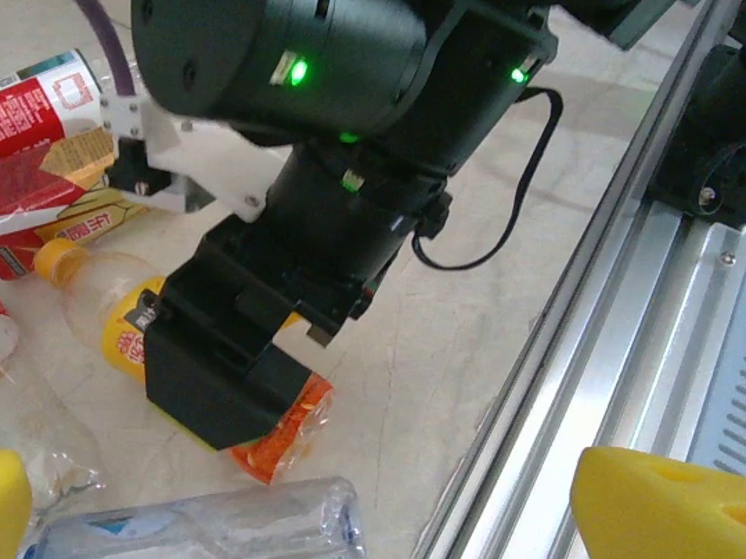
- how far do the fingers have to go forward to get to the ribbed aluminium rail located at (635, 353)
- Close to 223 mm.
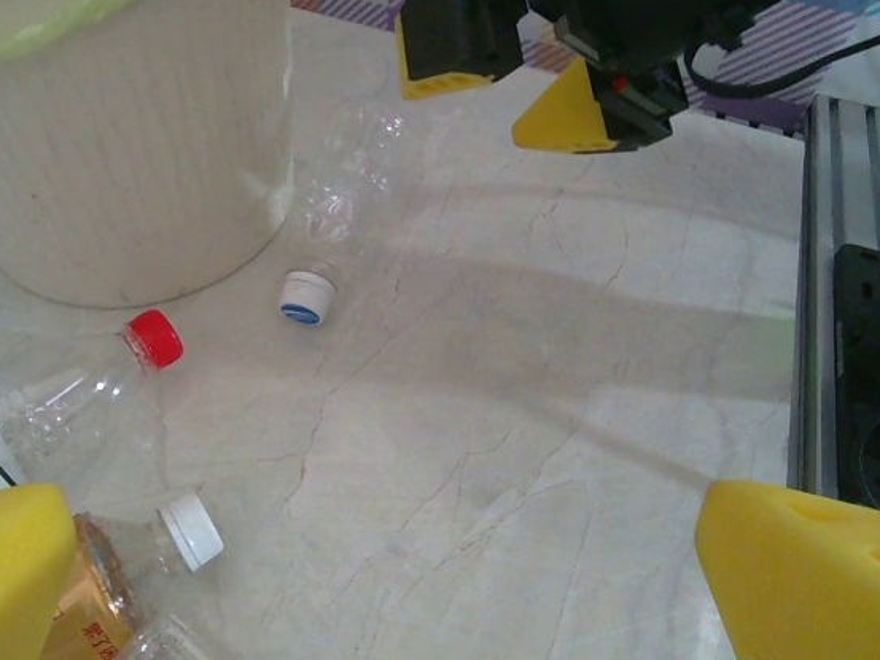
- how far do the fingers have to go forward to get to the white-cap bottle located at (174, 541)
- Close to 120 mm.
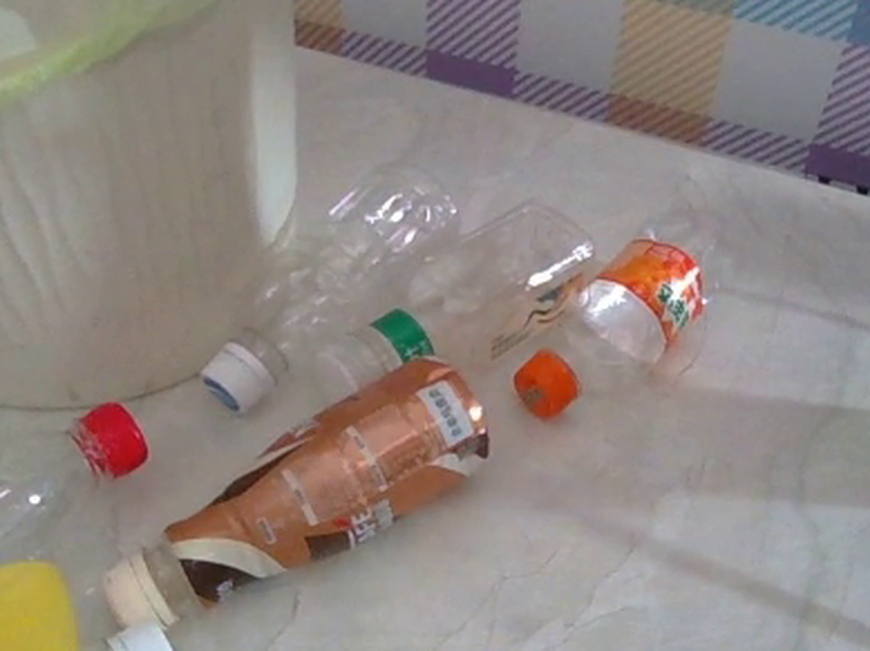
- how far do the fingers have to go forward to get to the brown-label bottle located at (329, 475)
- Close to 215 mm.
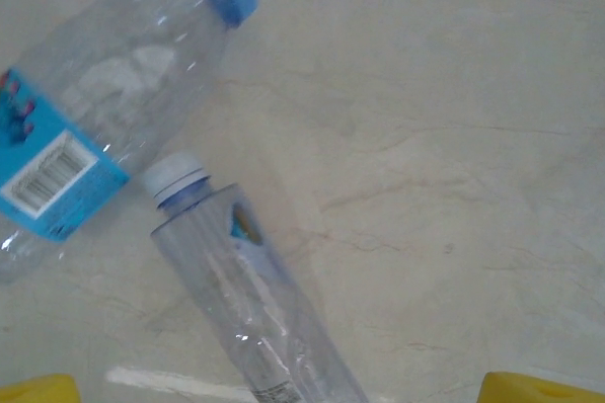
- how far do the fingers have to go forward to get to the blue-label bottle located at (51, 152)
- Close to 98 mm.
